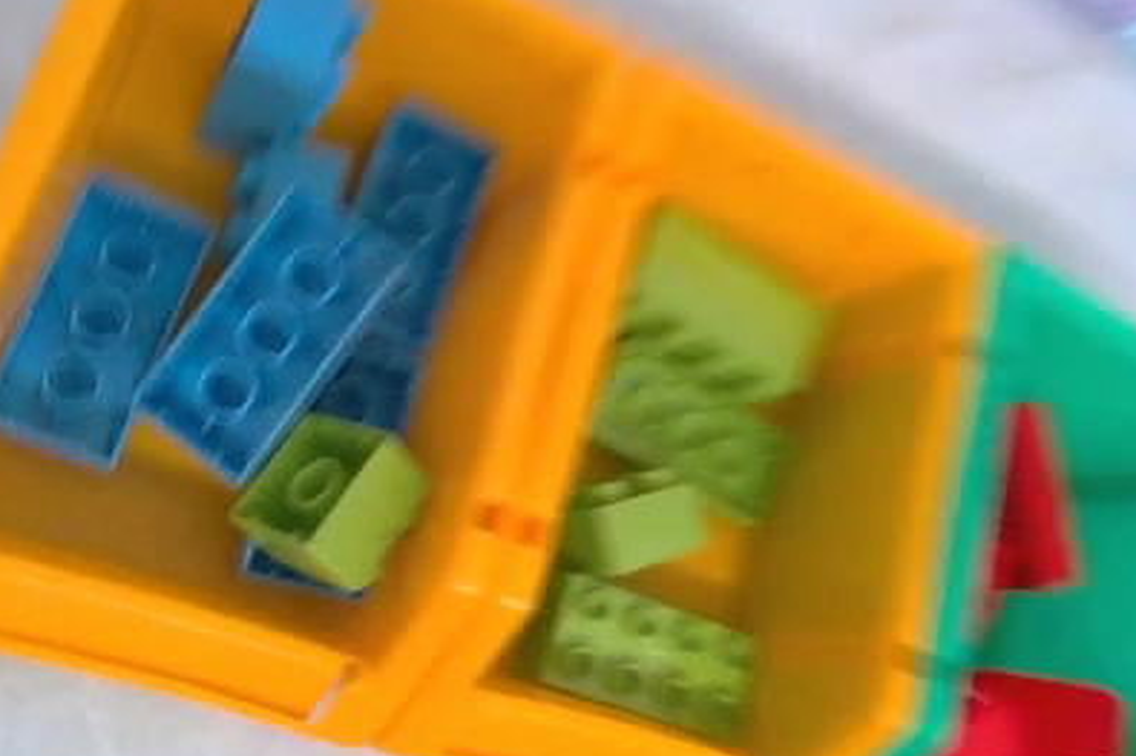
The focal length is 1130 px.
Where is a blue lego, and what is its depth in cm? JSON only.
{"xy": [289, 64], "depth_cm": 24.9}
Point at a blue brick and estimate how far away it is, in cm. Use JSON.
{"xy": [90, 332], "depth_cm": 26.5}
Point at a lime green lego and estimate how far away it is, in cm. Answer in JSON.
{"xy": [340, 490], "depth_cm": 25.5}
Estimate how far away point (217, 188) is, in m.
0.30
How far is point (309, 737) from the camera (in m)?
0.30
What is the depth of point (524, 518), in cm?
24.6
